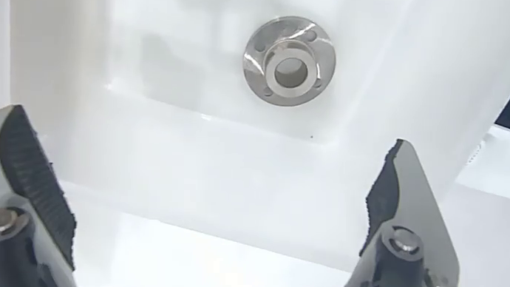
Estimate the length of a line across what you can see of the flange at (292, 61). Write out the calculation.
Physical size ≈ 5.6 cm
Edges: (242, 61), (335, 61)
Size in pixels = 335 - 242 = 93 px
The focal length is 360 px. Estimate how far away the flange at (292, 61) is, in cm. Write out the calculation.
Distance = focal length · physical size / size in pixels = 360 · 5.6 / 93 = 21.7 cm
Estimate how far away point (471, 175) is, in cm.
63.8
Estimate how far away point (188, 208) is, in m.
0.288
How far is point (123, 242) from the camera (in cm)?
31.2
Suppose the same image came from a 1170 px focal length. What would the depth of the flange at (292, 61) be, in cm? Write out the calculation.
Distance = focal length · physical size / size in pixels = 1170 · 5.6 / 93 = 70.5 cm
